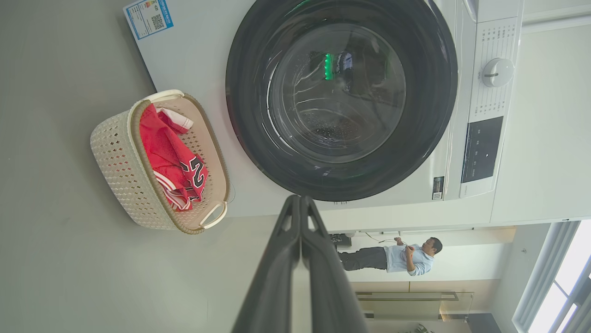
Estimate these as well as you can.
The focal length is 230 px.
Depth check: is the surface at <533, 25> in front of the surface at <80, 168> from the camera's point of view? Return a boolean.
False

The surface at <100, 52>: how much farther than the surface at <63, 144>? Measure in millimetres.
60

Can you tell how far the surface at <80, 153> is from the camera? Measure in millimetres.
400

Taking 300 mm as the threshold, is the surface at <181, 77> beyond it from the camera? Return a boolean.
True

How far back from the lens is the surface at <54, 197>? Measure in millimetres.
360

how far apart the surface at <100, 52> and the surface at <533, 25>
Measure in millimetres.
973

Now find how far the surface at <63, 144> is from the surface at <54, 197>. Measure in millimetres.
92

distance the surface at <181, 77> and the surface at <80, 168>
Measure in millimetres.
285

